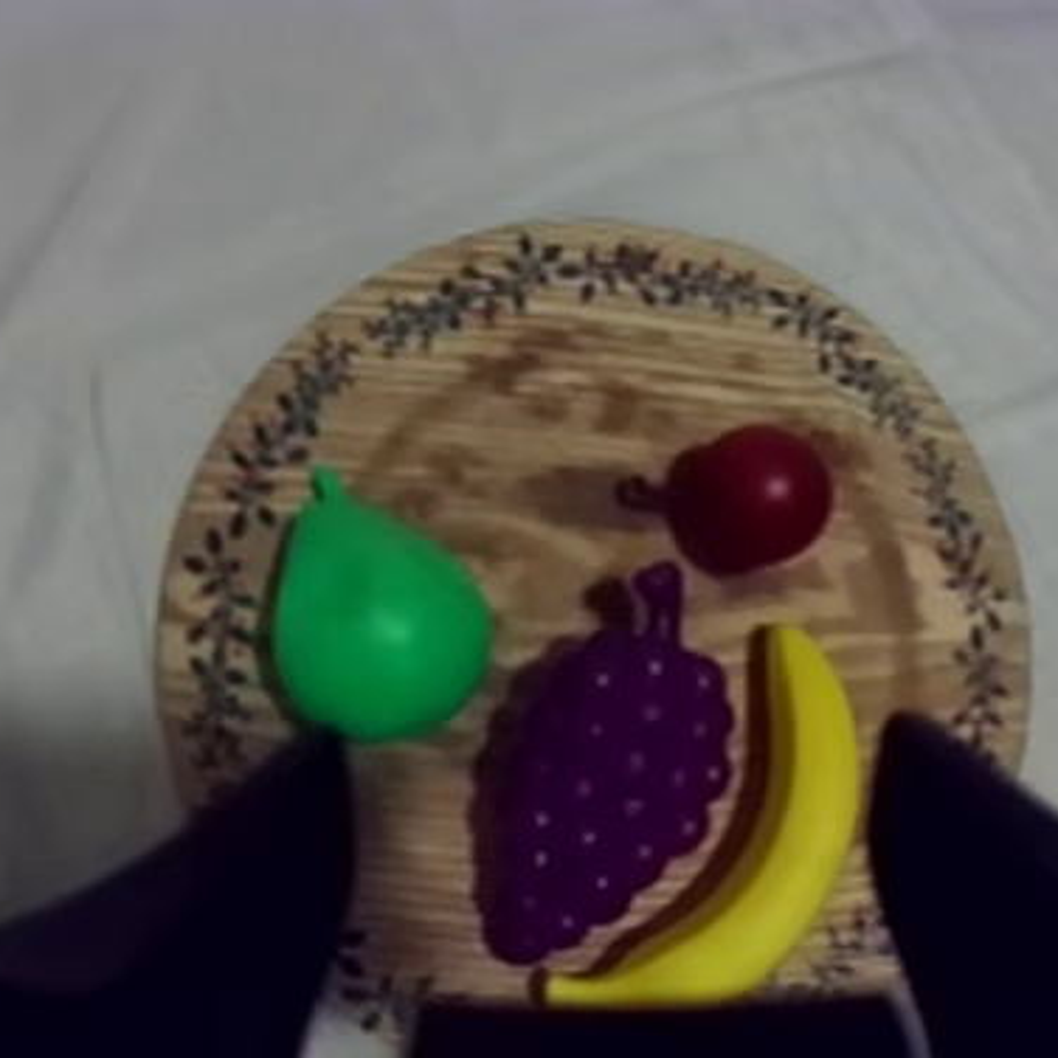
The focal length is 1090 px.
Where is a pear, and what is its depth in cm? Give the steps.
Pixel: (372, 620)
Edge pixels: (280, 570), (465, 703)
Size in pixels = √((465 − 280)² + (703 − 570)²) = 228 px
Physical size ≈ 7.1 cm
Depth = focal length × physical size / size in pixels = 1090 × 7.1 / 228 = 33.9 cm
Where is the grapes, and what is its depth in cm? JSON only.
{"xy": [609, 792], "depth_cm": 32.9}
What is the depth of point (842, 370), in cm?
42.3
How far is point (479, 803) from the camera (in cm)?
36.8
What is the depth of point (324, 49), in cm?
42.1
